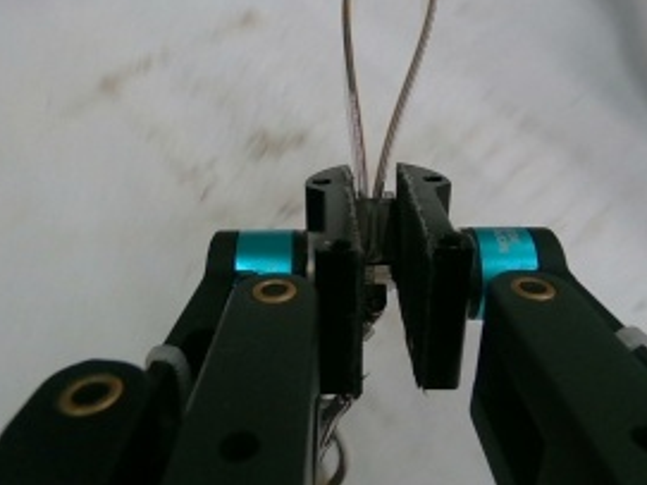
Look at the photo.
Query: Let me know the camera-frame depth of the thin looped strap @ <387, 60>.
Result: 21.6 cm
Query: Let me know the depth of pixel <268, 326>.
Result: 6.9 cm
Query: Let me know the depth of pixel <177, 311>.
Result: 15.4 cm
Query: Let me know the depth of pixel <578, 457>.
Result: 5.1 cm
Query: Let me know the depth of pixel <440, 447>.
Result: 13.4 cm
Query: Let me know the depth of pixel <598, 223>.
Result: 17.3 cm
